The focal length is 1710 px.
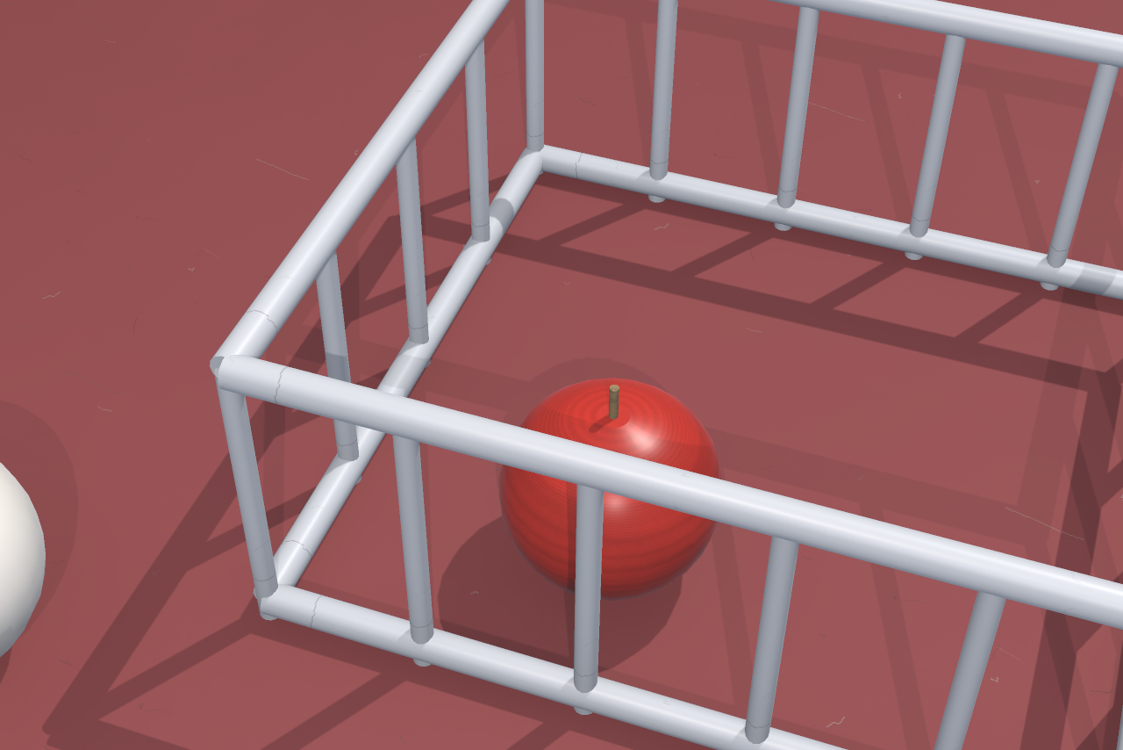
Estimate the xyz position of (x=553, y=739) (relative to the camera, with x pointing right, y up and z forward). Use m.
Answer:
(-0.002, -0.093, 0.437)

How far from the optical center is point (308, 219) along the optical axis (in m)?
0.587

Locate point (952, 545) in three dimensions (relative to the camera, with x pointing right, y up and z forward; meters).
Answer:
(0.082, -0.036, 0.359)

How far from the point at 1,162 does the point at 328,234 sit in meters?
0.229

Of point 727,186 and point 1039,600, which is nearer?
point 1039,600

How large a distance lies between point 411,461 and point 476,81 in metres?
0.163

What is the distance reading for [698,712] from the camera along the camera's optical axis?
0.430 meters

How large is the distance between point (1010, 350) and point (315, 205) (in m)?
0.239

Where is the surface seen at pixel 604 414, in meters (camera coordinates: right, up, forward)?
(0.011, -0.010, 0.442)

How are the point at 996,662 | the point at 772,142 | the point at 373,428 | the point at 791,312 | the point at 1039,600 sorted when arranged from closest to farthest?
the point at 1039,600
the point at 373,428
the point at 996,662
the point at 791,312
the point at 772,142

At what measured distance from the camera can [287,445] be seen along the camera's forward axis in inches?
20.09

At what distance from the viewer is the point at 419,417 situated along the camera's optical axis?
0.386m

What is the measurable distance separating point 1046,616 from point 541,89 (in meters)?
0.243

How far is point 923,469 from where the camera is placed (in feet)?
1.656

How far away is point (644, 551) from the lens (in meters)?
0.436

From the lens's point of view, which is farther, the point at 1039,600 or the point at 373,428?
the point at 373,428

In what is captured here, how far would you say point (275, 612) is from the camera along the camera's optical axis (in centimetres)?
45.7

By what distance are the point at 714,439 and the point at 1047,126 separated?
208mm

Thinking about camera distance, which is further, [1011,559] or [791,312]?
[791,312]

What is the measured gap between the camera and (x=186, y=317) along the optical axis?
1.807 feet

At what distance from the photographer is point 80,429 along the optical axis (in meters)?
0.515

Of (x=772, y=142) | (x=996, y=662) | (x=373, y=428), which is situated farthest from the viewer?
(x=772, y=142)

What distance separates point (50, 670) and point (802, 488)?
216 mm
